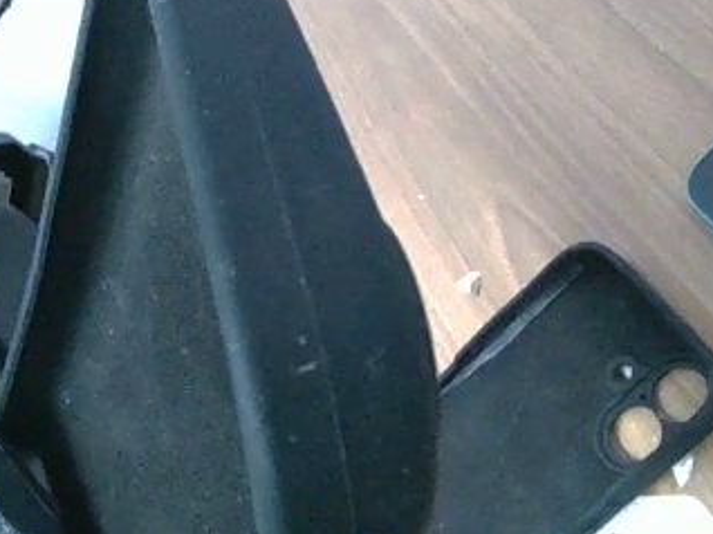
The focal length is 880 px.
Input: the point at (521, 241) vs the point at (151, 335), which is further away
Output: the point at (521, 241)
Input: Depth-wise, which is further back, the point at (59, 434) or the point at (319, 178)?
Output: the point at (59, 434)
Input: Depth of the point at (140, 209) from the viewer? Roughly is fine.
Output: 11 cm
Input: Check whether the distance from the camera to the point at (95, 474) is below 6.1 cm. (yes/no)
Output: no
Input: What is the direct line distance between the point at (140, 209) and the point at (521, 241)? Roughly is fine.
Output: 23 cm
Input: What's the depth of the point at (198, 321) in this frame? Roughly is fine.
Output: 10 cm
Input: what is distance between the point at (59, 434) and the point at (198, 321)
Roughly is fine.
Output: 5 cm
